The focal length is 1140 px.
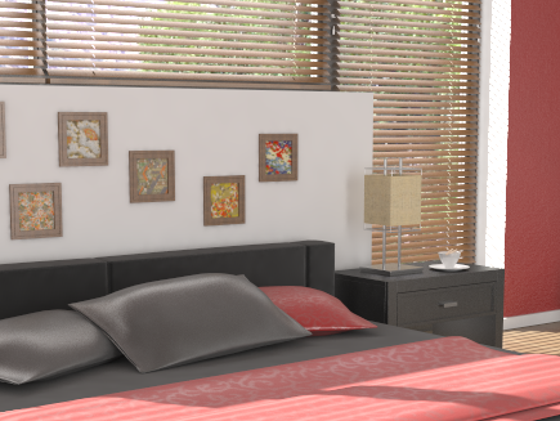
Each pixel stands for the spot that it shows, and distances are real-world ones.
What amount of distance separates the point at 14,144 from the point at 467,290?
2.04 m

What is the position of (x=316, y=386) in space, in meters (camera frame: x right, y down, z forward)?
(0.10, 0.49, 3.17)

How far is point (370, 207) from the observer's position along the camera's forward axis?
4.94 meters

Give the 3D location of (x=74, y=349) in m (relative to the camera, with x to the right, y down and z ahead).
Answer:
(-0.62, 0.42, 3.45)

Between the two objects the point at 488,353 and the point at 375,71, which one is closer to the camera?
the point at 488,353

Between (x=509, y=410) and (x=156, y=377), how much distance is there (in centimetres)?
109

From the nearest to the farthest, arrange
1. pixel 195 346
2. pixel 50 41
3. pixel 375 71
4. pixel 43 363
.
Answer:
1. pixel 43 363
2. pixel 195 346
3. pixel 50 41
4. pixel 375 71

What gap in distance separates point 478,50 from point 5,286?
2983 mm

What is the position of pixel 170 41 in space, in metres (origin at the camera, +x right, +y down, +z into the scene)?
(-0.46, -0.70, 4.81)

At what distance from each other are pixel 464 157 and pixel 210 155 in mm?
1788

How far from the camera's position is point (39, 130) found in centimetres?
417

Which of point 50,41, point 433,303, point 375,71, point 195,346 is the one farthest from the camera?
point 375,71

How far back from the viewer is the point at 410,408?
2.82 meters

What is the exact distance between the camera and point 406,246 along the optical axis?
5692mm

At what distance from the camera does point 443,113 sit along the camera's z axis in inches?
227

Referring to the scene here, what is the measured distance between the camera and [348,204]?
5.08 m

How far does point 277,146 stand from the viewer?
482 cm

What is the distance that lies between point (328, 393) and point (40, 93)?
178 cm

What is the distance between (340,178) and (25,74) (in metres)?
1.44

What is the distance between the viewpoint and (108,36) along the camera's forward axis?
15.2 ft

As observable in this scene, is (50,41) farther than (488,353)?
Yes

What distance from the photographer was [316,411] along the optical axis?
9.22 ft

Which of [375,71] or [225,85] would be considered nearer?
[225,85]
